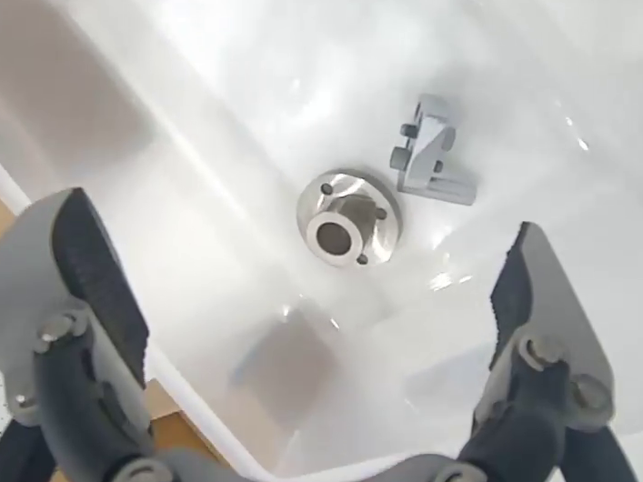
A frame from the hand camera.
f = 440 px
Operator: Looking at the round metal flange, how wide is it? Reply in plain English.
Robot: A gripper closing on the round metal flange needs an opening of about 0.052 metres.
Operator: Measure the straight-line distance from the round metal flange @ (347, 216) to the small grey bracket @ (435, 151). Reply in plain English.
Robot: From the round metal flange to the small grey bracket it is 0.050 metres.
